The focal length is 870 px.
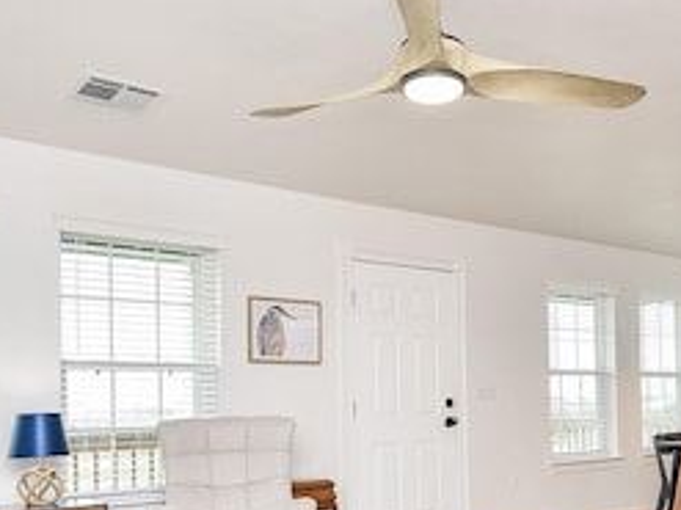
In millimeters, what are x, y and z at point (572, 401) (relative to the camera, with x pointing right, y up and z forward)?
(1902, -1191, 6840)

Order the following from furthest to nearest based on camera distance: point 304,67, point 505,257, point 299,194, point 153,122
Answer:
point 505,257 > point 299,194 > point 153,122 > point 304,67

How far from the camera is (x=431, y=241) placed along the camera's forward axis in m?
6.11

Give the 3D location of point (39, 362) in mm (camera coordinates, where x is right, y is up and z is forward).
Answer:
(-1483, -561, 4550)

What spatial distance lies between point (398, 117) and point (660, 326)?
178 inches

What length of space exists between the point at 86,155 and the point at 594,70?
8.83ft

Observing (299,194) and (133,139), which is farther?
(299,194)

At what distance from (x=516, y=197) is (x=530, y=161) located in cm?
81

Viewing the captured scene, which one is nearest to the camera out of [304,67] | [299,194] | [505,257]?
[304,67]

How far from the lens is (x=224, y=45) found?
3.38 metres

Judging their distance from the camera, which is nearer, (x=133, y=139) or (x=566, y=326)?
(x=133, y=139)

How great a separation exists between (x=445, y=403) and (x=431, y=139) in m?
2.28

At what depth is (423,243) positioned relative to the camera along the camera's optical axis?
19.9ft

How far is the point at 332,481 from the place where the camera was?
5257mm

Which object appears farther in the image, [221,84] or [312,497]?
[312,497]

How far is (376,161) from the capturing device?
483cm

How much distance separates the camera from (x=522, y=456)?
6.35 m

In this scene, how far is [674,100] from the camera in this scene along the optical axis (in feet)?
12.3

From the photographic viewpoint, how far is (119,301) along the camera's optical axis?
4906mm

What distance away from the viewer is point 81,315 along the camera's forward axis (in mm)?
4771

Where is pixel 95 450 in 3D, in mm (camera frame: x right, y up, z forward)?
(-1280, -1051, 4692)

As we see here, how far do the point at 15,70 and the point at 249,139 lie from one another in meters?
1.13

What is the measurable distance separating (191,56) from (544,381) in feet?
13.6
